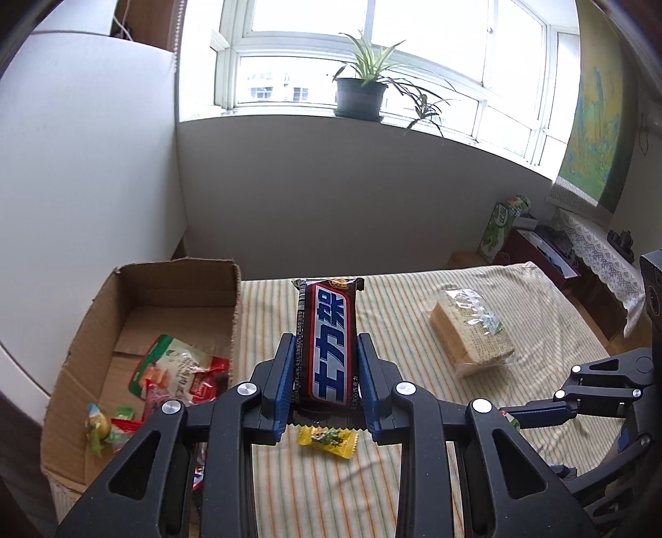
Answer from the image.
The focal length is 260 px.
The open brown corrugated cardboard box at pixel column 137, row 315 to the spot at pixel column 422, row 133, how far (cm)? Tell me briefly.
roughly 79 centimetres
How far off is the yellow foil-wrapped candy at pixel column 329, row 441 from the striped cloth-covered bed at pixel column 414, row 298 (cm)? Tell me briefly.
It comes to 22 centimetres.
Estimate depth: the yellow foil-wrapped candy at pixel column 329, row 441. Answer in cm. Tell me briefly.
Somewhere near 18 centimetres.
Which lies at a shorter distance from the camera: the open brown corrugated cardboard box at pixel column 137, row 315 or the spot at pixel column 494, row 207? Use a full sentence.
The open brown corrugated cardboard box at pixel column 137, row 315 is closer to the camera.
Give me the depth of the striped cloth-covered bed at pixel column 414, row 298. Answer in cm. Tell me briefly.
It's about 33 centimetres away.
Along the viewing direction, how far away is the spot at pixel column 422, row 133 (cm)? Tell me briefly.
It's about 63 centimetres away.
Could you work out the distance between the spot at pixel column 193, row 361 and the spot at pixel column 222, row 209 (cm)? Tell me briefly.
My estimate is 56 centimetres.
